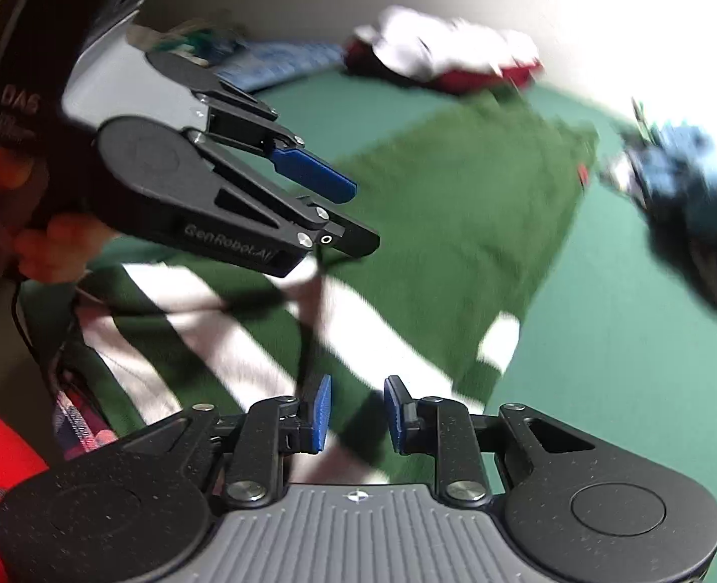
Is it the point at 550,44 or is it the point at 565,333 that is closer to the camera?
the point at 565,333

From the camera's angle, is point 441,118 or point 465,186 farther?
point 441,118

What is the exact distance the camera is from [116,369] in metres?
0.183

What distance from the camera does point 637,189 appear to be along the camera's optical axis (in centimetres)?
30.6

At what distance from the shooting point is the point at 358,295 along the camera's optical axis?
0.654 feet

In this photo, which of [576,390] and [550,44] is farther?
[550,44]

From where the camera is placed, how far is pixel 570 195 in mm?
281

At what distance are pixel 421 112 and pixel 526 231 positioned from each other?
0.250 metres

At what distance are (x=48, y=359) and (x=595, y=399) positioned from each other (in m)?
0.370

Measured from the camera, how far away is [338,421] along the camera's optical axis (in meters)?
0.161

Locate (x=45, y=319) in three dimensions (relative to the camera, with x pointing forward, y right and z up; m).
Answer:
(0.229, -0.260, -0.024)

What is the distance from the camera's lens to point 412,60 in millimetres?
446

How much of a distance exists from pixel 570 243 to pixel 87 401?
354 millimetres

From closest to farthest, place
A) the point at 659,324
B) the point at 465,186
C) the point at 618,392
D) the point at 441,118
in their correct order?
the point at 618,392 < the point at 659,324 < the point at 465,186 < the point at 441,118

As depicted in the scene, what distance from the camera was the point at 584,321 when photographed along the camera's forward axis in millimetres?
215

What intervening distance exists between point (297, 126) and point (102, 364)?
0.329m

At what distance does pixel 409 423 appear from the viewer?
9.9 cm

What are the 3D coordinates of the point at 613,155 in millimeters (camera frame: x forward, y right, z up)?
(368, 323, 172)

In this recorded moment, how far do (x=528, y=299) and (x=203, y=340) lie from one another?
19.6cm

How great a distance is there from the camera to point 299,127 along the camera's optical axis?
398mm

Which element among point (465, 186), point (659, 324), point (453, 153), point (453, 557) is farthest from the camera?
point (453, 153)

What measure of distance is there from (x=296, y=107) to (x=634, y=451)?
497mm

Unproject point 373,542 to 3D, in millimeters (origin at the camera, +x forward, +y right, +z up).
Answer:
(43, 2, -34)
